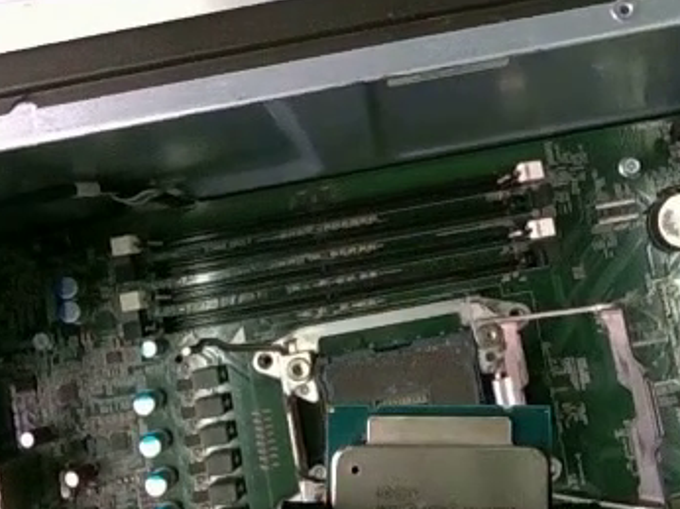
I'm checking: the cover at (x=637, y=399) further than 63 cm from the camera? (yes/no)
No.
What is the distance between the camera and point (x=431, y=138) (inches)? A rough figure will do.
~10 in.
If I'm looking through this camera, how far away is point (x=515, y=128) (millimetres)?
~268 mm.
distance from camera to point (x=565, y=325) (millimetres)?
~283 mm.
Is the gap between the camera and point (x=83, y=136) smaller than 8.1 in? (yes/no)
Yes.
